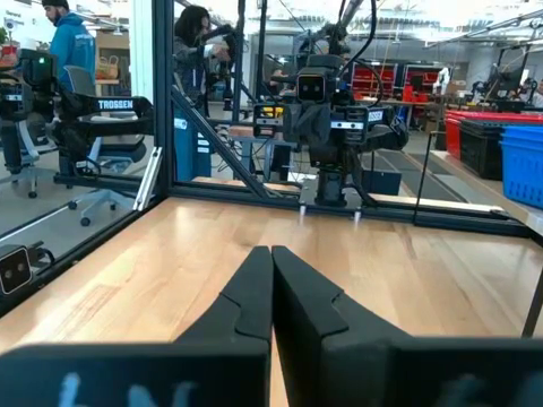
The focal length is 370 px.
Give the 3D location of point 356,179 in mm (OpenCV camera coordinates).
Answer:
(172, -50, 767)

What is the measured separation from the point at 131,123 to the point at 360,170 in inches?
21.16

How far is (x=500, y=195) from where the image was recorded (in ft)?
1.40

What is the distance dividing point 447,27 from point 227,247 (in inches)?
180.92

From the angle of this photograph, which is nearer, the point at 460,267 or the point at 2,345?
the point at 2,345

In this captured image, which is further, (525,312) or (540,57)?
(540,57)

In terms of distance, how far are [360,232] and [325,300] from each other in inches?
24.97

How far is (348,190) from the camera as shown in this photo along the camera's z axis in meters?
0.81

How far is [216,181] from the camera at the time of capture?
2.966ft

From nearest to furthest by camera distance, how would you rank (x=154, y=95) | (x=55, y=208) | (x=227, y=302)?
(x=227, y=302) → (x=154, y=95) → (x=55, y=208)

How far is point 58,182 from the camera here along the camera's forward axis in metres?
0.85

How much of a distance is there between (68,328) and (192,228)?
300 millimetres

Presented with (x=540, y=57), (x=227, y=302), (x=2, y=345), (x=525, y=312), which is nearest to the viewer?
(x=227, y=302)

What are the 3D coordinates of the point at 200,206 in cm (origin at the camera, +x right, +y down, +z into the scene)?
(-14.9, 0.6, 75.5)

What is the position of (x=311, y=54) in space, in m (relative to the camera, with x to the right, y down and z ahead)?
(0.064, -0.243, 0.603)

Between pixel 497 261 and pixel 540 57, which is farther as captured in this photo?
pixel 540 57

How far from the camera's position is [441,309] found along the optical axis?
470 mm

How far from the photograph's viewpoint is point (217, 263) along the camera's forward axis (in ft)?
1.74

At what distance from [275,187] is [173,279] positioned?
470 millimetres

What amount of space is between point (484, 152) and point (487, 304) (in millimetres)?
195

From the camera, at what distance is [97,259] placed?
0.51 m

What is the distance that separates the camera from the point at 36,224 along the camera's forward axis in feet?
8.52

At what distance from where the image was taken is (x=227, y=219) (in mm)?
698
